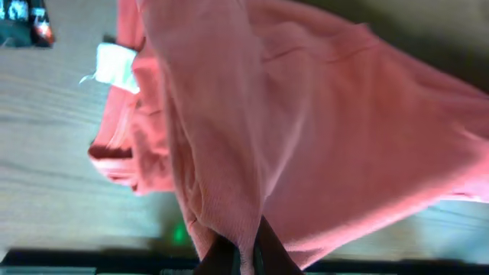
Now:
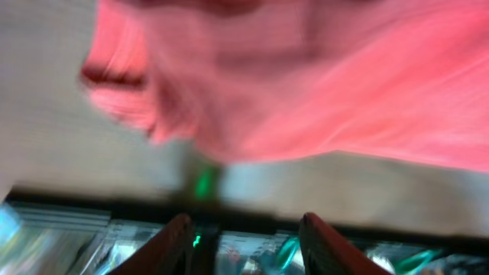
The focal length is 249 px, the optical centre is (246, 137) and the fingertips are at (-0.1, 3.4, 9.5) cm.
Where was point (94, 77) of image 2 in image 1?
[97, 154]
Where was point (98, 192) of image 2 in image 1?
[89, 245]
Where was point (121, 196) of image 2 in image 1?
[108, 247]
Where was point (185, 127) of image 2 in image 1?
[160, 182]
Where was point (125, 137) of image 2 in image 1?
[116, 192]
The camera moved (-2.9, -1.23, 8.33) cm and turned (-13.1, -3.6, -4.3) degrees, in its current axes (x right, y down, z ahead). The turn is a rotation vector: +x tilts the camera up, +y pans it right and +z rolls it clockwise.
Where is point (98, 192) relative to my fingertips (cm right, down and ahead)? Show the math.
Match in image 1: (89, 245)
Lens distortion: small
Corrected for the turn = (89, 245) rotated by (13.1, 3.6, 4.3) degrees = (114, 170)
Parallax in y = 170 - 192 = -22 px
Pixels from centre = 170 - 137 = 33 px
Depth = (focal length * move down - pixels from centre * move ahead) / parallax = (249 * (-1.23) - 33 * 8.33) / (-22) = (-306.27 - 274.89) / (-22) = -581.16 / (-22) = 26.4 cm
Right of the camera = (x - centre x) * depth / focal length = (98 - 246) * 26.4 / 249 = -15.7 cm
Down from the camera = (y - centre y) * depth / focal length = (192 - 137) * 26.4 / 249 = 5.8 cm
From the fingertips = (right, down, depth) - fingertips = (-15.7, 5.8, 26.4) - (-0.1, 3.4, 9.5) = (-15.6, 2.4, 16.9) cm
Between the fingers? no
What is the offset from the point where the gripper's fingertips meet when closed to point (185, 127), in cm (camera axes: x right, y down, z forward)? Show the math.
Match in image 1: (160, 182)
Lens distortion: small
Corrected for the turn = (160, 182) rotated by (13.1, 3.6, 4.3) degrees = (177, 119)
Parallax in x = 177 - 185 = -8 px, too small to triangulate
Depth ≈ 19.9 cm
Right of the camera = (x - centre x) * depth / focal length = (185 - 246) * 19.9 / 249 = -4.9 cm
Down from the camera = (y - centre y) * depth / focal length = (127 - 137) * 19.9 / 249 = -0.8 cm
From the fingertips = (right, down, depth) - fingertips = (-4.9, -0.8, 19.9) - (-0.1, 3.4, 9.5) = (-4.8, -4.2, 10.4) cm
Between the fingers? no
